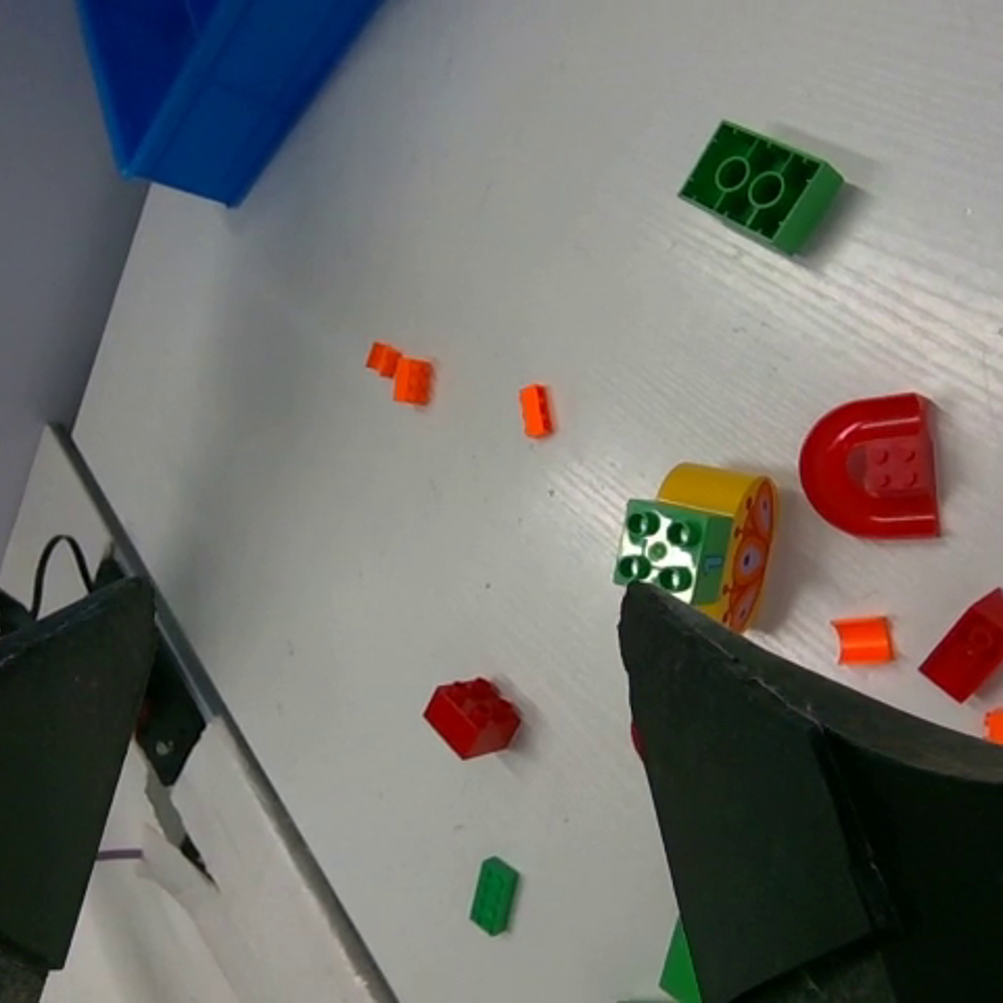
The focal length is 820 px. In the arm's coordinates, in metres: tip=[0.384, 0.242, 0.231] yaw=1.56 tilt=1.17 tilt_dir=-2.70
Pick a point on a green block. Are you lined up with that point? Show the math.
Green block: pixel (701, 548)
Going straight down, the gripper lands at: (823, 589)
Offset right in the image ≈ -0.019 m
Offset up in the image ≈ 0.014 m
Image right, in the arm's axes = (cos(yaw), sin(yaw)) = (cos(1.56), sin(1.56)) = (0.011, 1.000)
Image up, in the arm's axes = (-sin(yaw), cos(yaw)) = (-1.000, 0.011)
Move = offset right × image right + offset up × image up = -0.019 × (0.011, 1.000) + 0.014 × (-1.000, 0.011) = (-0.014, -0.019) m
Target = tip + move = (0.384, 0.242) + (-0.014, -0.019) = (0.370, 0.223) m
Distance to move = √((-0.014)² + (-0.019)²) = 0.024 m
Lined up (within 0.02 m)? 0.024 ≥ 0.02, so no
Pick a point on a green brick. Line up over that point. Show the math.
Green brick: pixel (757, 187)
Going straight down, the gripper lands at: (823, 589)
Offset right in the image ≈ -0.009 m
Offset up in the image ≈ 0.149 m
Image right, in the arm's axes = (cos(yaw), sin(yaw)) = (cos(1.56), sin(1.56)) = (0.011, 1.000)
Image up, in the arm's axes = (-sin(yaw), cos(yaw)) = (-1.000, 0.011)
Move = offset right × image right + offset up × image up = -0.009 × (0.011, 1.000) + 0.149 × (-1.000, 0.011) = (-0.149, -0.007) m
Target = tip + move = (0.384, 0.242) + (-0.149, -0.007) = (0.235, 0.235) m
Distance to move = √((-0.149)² + (-0.007)²) = 0.149 m
Lined up already (within 0.02 m)? 0.149 ≥ 0.02, so no
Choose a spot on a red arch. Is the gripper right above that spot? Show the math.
Red arch: pixel (876, 467)
Going straight down, the gripper lands at: (823, 589)
Offset right in the image ≈ 0.025 m
Offset up in the image ≈ 0.041 m
Image right, in the arm's axes = (cos(yaw), sin(yaw)) = (cos(1.56), sin(1.56)) = (0.011, 1.000)
Image up, in the arm's axes = (-sin(yaw), cos(yaw)) = (-1.000, 0.011)
Move = offset right × image right + offset up × image up = 0.025 × (0.011, 1.000) + 0.041 × (-1.000, 0.011) = (-0.041, 0.025) m
Target = tip + move = (0.384, 0.242) + (-0.041, 0.025) = (0.343, 0.267) m
Distance to move = √((-0.041)² + 0.025²) = 0.048 m
Lined up (within 0.02 m)? 0.048 ≥ 0.02, so no
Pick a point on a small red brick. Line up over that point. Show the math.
Small red brick: pixel (475, 717)
Going straight down, the gripper lands at: (823, 589)
Offset right in the image ≈ -0.146 m
Offset up in the image ≈ -0.061 m
Image right, in the arm's axes = (cos(yaw), sin(yaw)) = (cos(1.56), sin(1.56)) = (0.011, 1.000)
Image up, in the arm's axes = (-sin(yaw), cos(yaw)) = (-1.000, 0.011)
Move = offset right × image right + offset up × image up = -0.146 × (0.011, 1.000) + (-0.061) × (-1.000, 0.011) = (0.059, -0.147) m
Target = tip + move = (0.384, 0.242) + (0.059, -0.147) = (0.443, 0.095) m
Distance to move = √(0.059² + (-0.147)²) = 0.158 m
Lined up already (within 0.02 m)? 0.158 ≥ 0.02, so no
